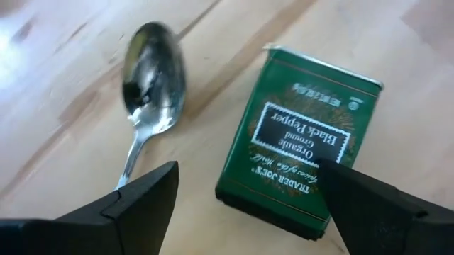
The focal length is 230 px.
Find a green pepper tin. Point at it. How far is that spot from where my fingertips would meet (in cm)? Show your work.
Where the fingertips would meet: at (250, 169), depth ≈ 11.0 cm
Green pepper tin: at (308, 114), depth ≈ 10.4 cm
Forward = object depth − fingertip depth = 10.4 − 11.0 = -0.6 cm
Right of the fingertips ≈ 2.6 cm
Down from the fingertips ≈ -2.6 cm
Total distance = √(forward² + right² + down²) = √((-0.6)² + 2.6² + (-2.6)²) = 3.7 cm
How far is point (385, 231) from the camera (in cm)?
6.8
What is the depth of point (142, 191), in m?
0.073
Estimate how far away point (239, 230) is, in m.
0.141
